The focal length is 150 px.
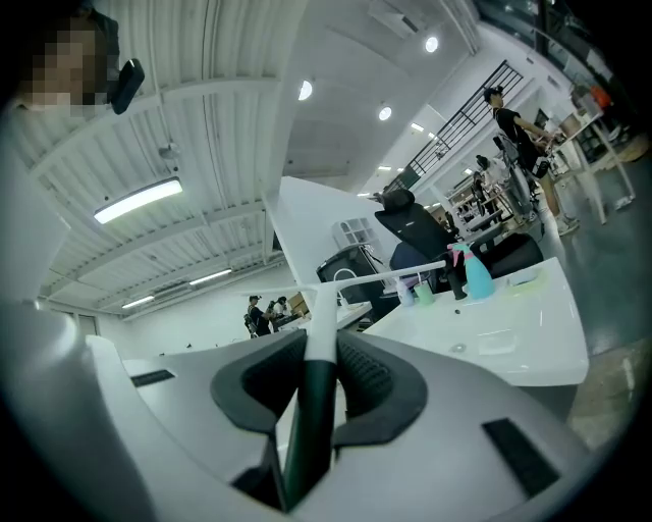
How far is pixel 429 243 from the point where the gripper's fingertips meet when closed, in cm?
87.7

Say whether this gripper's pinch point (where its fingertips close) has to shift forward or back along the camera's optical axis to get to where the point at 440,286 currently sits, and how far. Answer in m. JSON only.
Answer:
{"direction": "forward", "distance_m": 0.525}

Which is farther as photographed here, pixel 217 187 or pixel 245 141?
pixel 217 187

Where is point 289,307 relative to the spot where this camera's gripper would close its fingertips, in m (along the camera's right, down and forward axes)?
(-0.705, 0.992, 2.973)

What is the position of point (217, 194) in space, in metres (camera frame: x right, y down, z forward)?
(-1.566, -0.927, 1.911)

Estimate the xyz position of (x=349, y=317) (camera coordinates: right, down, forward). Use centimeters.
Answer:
(17.9, 41.9, 102.0)

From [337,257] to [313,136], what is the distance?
15.448ft

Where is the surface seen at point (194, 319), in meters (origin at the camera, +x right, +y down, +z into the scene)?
(-3.743, 1.800, 3.481)

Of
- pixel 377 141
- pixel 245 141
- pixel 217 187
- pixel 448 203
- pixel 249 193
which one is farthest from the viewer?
pixel 377 141

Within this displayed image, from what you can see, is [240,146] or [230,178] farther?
[230,178]

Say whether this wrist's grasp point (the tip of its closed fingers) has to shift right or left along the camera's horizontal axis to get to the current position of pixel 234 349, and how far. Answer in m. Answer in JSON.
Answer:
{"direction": "left", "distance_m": 0.039}

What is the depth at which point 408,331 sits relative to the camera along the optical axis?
0.471 metres

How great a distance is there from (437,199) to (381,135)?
3171 mm

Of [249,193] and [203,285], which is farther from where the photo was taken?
[203,285]

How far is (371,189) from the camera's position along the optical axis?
651.2 cm

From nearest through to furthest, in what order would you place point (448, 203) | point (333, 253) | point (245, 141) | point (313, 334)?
point (313, 334)
point (245, 141)
point (333, 253)
point (448, 203)

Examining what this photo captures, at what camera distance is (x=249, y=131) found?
51.89 inches

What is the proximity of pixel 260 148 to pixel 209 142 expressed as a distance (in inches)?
24.09

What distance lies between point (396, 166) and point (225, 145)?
6.308 meters

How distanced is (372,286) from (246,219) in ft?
8.666

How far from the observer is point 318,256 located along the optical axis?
2902 millimetres

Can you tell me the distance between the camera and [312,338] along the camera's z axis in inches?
3.90

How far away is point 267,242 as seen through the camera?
3612mm

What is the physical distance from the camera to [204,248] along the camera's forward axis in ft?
9.711

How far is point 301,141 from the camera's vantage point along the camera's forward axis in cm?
426.7

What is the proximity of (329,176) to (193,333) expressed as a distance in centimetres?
733.2

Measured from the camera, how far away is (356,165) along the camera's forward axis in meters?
6.032
